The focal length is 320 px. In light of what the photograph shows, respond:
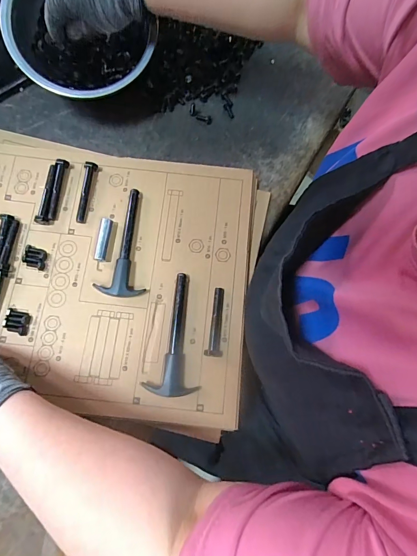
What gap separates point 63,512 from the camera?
223 millimetres

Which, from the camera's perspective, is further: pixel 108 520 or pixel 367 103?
pixel 367 103

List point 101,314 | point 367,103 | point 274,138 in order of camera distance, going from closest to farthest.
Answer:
point 367,103 → point 101,314 → point 274,138

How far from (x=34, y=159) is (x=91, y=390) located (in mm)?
289

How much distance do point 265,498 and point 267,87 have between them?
0.485 m

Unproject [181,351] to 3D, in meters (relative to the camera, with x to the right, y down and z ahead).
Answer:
(-0.030, 0.080, 0.359)

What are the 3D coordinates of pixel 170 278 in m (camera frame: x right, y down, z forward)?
(-0.045, -0.001, 0.376)

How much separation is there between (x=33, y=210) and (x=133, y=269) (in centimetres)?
14.7

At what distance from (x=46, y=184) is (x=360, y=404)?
39.1 centimetres

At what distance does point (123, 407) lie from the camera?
0.347 metres

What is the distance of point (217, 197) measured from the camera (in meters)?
0.396

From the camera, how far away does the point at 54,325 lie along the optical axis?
1.182 feet

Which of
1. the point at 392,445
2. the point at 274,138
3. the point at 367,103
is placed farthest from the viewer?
the point at 274,138

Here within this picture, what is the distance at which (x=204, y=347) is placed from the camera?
36.4 centimetres

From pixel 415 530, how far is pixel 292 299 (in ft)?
0.493

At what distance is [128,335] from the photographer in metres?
0.364

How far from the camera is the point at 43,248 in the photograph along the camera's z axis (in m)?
0.376

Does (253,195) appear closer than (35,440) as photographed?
No

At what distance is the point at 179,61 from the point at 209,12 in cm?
12.4

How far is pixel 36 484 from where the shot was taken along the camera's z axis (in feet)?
0.769

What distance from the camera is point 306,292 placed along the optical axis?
25.1cm

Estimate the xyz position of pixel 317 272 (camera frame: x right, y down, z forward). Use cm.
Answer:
(8.5, -0.5, 25.2)
